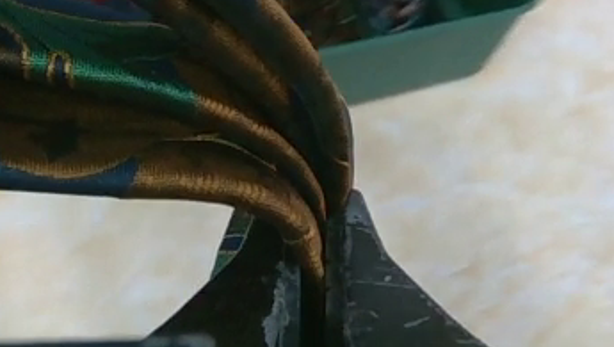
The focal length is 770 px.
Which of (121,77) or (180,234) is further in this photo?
(180,234)

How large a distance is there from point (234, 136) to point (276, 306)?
0.080ft

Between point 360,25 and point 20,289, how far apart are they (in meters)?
0.250

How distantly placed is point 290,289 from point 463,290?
0.392 metres

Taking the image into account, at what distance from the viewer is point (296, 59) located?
0.098 m

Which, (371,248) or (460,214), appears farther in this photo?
(460,214)

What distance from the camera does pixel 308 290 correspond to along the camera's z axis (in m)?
0.101

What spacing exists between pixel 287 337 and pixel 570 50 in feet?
1.807

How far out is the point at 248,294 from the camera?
0.094 m

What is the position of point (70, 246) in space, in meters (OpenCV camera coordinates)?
(-0.136, 0.041, 0.447)

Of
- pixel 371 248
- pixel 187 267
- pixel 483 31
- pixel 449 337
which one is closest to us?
pixel 449 337

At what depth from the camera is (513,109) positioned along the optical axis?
54.6 cm

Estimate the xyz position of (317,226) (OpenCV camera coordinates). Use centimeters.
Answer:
(0.2, 0.8, 11.9)

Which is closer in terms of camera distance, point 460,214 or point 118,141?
point 118,141

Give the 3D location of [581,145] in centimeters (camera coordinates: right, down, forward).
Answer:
(19.3, -2.0, 53.9)

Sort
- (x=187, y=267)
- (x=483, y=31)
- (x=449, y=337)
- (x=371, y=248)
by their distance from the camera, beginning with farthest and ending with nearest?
(x=483, y=31)
(x=187, y=267)
(x=371, y=248)
(x=449, y=337)

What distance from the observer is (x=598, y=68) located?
578 mm

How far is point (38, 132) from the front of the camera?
94mm

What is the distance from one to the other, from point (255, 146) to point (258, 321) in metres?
0.027

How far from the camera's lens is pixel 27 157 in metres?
0.093

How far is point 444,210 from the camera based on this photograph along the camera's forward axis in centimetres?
49.7

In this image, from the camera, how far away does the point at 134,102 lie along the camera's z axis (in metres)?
0.097
